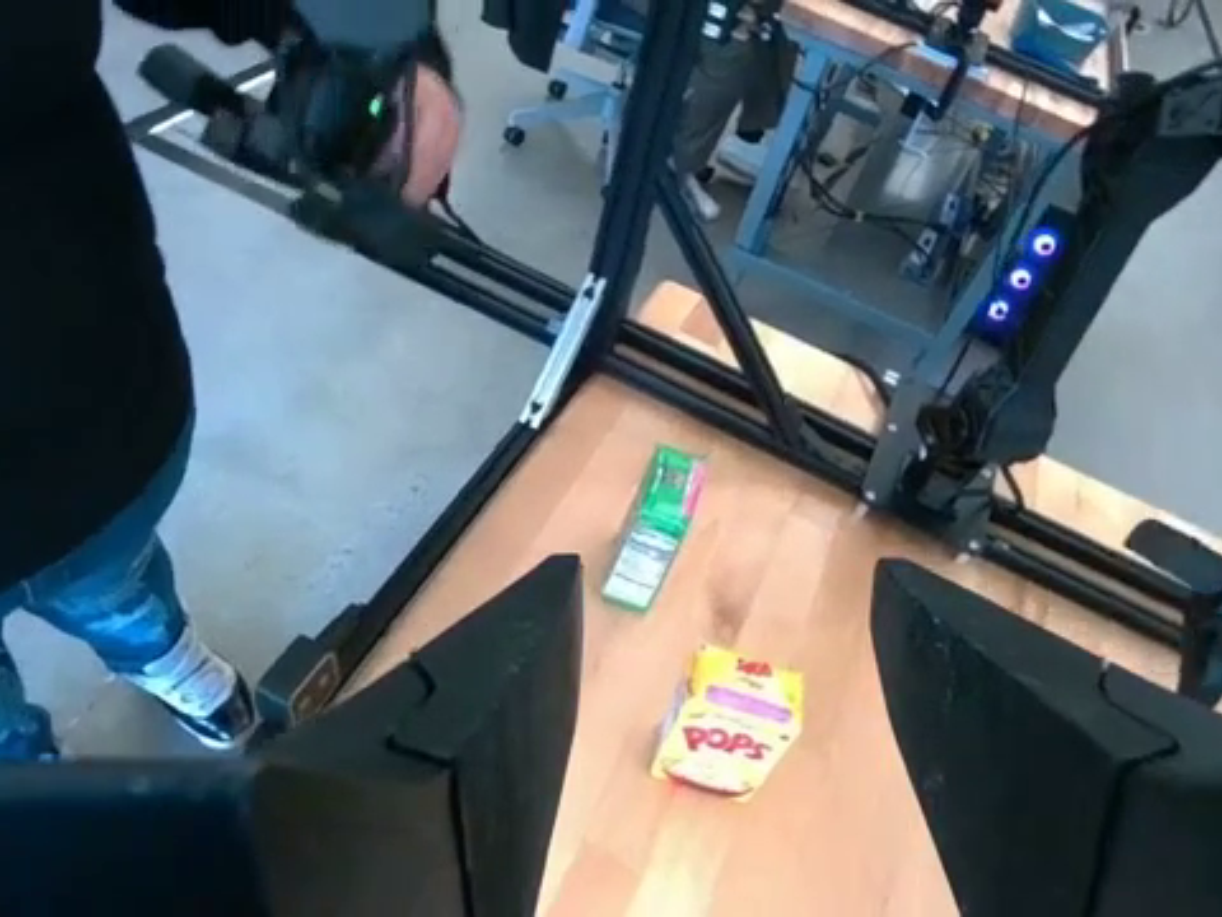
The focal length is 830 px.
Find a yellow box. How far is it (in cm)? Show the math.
Location: (731, 727)
Opposite edges: (674, 708), (788, 746)
Apparent size = √((788 − 674)² + (746 − 708)²) = 120 px
True size ≈ 7.5 cm
Distance = focal length × true size / apparent size = 830 × 7.5 / 120 = 51.9 cm
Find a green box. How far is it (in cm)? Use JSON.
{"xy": [670, 487], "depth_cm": 60.1}
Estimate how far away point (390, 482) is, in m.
1.72
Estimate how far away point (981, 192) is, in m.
2.63
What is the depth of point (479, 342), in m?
2.05
